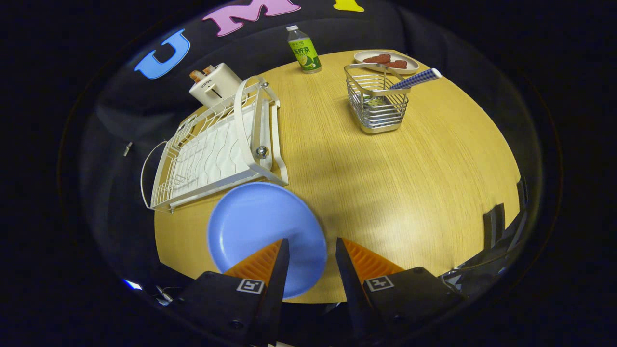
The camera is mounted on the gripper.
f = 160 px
the spot at pixel [210, 139] vs the spot at pixel [396, 193] depth delta ... 15.8 centimeters
the spot at pixel [201, 208] vs the spot at pixel [299, 275] depth delta ... 10.9 centimeters
the spot at pixel [336, 191] camera distance ... 22.0 centimeters
